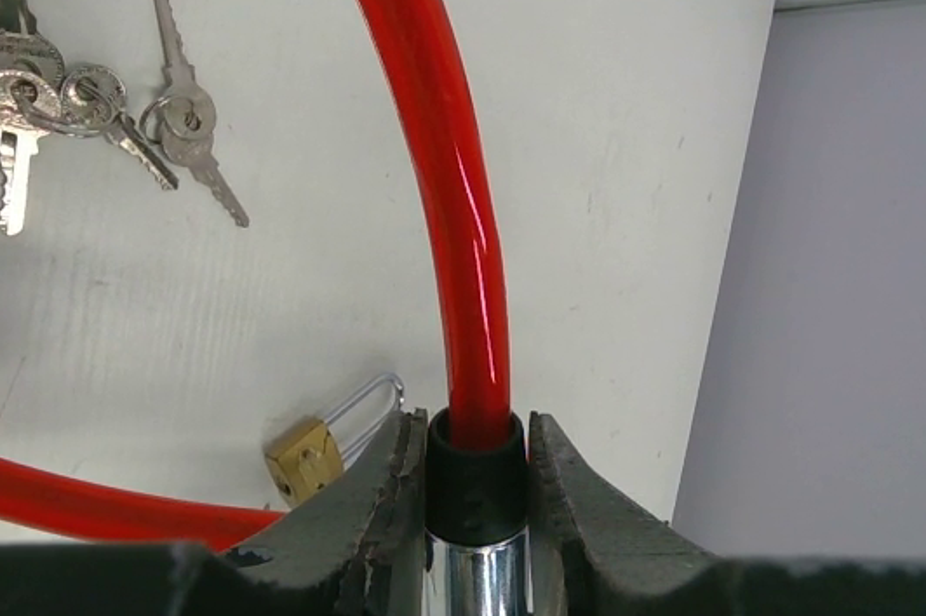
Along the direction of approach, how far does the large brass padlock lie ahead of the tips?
around 0.055m
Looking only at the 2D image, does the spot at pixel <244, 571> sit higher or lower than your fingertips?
lower
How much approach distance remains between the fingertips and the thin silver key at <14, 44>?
around 0.092m
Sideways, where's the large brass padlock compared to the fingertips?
left by 0.071m
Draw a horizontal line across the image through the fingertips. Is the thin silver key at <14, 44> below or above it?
above
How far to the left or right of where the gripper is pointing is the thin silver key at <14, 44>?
left by 0.124m
